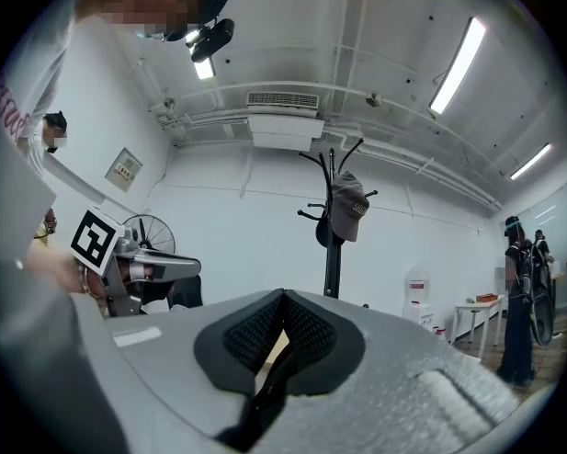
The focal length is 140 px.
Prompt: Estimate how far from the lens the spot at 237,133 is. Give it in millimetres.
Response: The depth is 2004 millimetres.

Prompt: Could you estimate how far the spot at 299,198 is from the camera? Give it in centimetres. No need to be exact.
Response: It's roughly 176 centimetres from the lens.

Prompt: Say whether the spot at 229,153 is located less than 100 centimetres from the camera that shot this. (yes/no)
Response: No.

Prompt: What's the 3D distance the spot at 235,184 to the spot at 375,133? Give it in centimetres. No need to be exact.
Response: That's roughly 217 centimetres.

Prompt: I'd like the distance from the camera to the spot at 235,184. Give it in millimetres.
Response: Approximately 1864 millimetres.

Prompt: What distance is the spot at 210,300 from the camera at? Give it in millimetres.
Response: 1379 millimetres or so.

